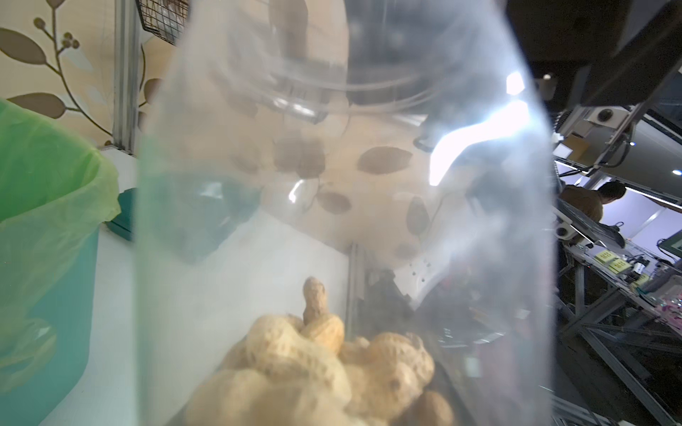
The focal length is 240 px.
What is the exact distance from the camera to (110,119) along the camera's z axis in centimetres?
62.0

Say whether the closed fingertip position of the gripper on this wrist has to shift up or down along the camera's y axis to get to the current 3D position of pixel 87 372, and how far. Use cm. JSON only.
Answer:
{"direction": "down", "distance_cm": 13.0}

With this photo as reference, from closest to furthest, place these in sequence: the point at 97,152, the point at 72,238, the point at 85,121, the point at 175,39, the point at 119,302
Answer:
the point at 72,238 → the point at 97,152 → the point at 119,302 → the point at 175,39 → the point at 85,121

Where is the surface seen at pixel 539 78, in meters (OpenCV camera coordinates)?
(0.123, -0.077, 0.146)

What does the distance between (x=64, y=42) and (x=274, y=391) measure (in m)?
0.749

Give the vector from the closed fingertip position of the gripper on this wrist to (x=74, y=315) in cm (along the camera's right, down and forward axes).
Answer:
(-22.7, 3.2, 10.7)

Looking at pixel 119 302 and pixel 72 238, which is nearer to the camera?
pixel 72 238

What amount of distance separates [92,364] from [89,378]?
0.015 m

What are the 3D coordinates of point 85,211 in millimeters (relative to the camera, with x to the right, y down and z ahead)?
(-173, -1, 161)

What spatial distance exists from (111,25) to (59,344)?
2.183 feet

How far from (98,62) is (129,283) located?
0.505 metres

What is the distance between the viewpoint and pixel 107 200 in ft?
0.583

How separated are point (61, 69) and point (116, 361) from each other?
0.565 metres

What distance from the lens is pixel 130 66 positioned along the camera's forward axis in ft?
1.940

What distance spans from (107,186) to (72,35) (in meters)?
0.573

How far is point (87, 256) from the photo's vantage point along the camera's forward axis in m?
0.186

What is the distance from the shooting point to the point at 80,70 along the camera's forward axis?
517 millimetres

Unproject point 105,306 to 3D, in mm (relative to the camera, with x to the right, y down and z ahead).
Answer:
(-342, 129, 345)

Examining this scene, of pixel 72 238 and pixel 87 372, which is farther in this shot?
pixel 87 372

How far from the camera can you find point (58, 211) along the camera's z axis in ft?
0.477

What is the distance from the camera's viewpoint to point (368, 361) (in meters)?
0.225

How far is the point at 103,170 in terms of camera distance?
184mm

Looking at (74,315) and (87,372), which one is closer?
(74,315)

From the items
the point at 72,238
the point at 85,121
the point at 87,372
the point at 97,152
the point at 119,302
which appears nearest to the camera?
the point at 72,238

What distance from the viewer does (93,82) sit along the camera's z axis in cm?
55.0

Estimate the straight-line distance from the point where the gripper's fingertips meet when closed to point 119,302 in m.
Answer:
0.432
